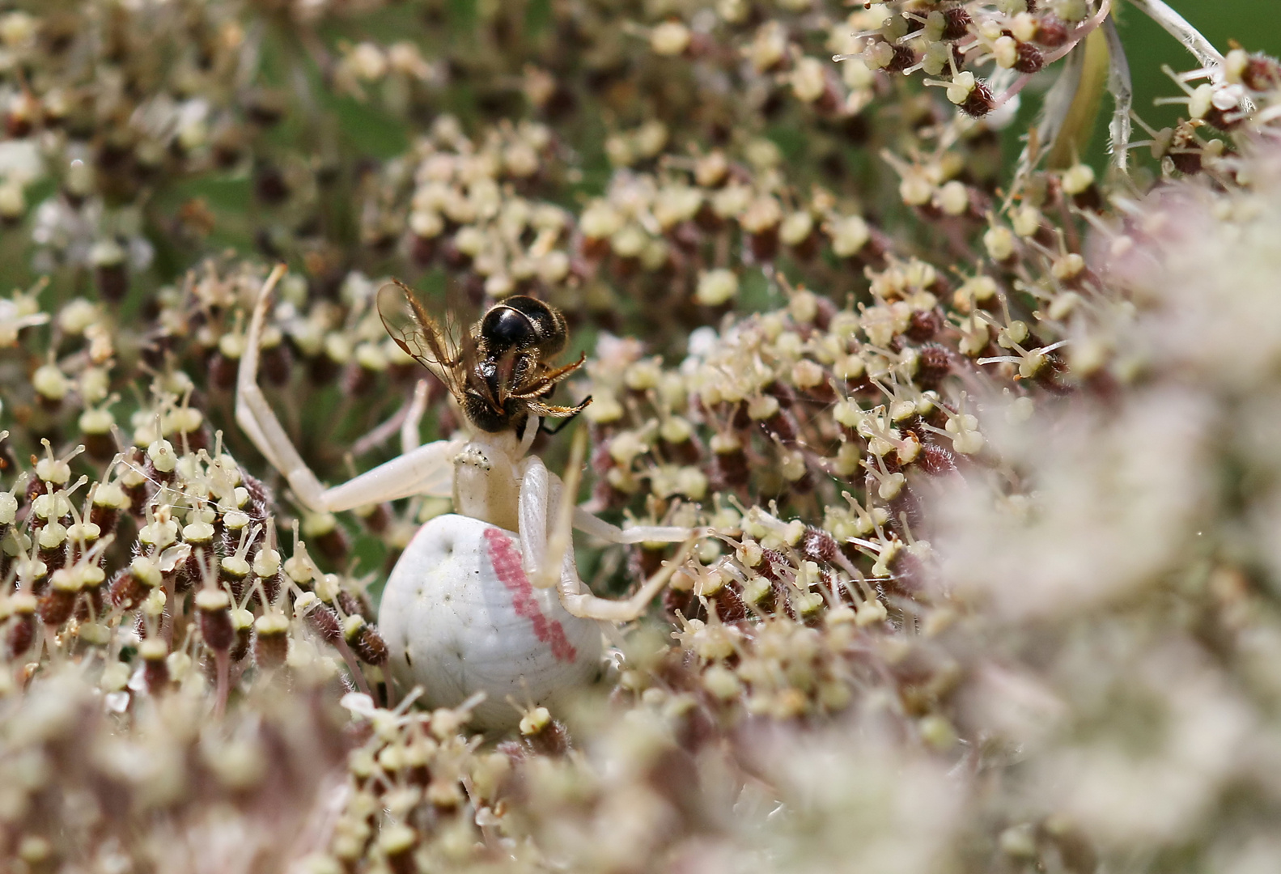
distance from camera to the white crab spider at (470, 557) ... 2.1 in
